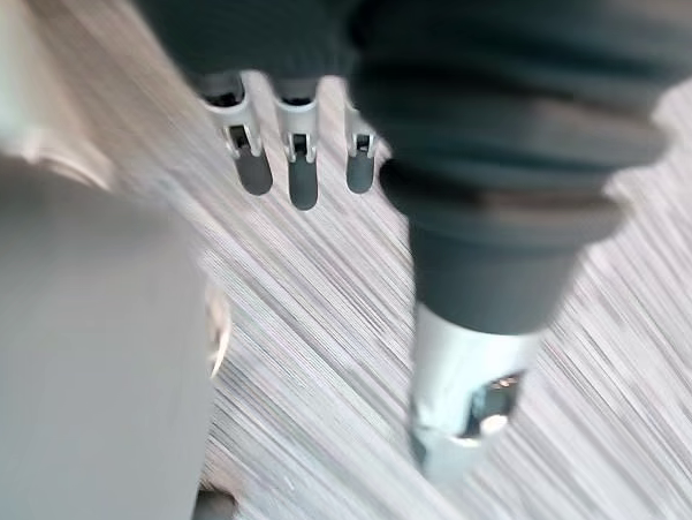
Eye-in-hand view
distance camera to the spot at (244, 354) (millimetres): 535
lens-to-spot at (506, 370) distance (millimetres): 129
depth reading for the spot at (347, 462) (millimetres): 563
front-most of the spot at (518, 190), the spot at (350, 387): spot at (518, 190)
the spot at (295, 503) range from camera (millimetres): 523
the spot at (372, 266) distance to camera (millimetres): 641
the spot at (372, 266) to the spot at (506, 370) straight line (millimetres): 513
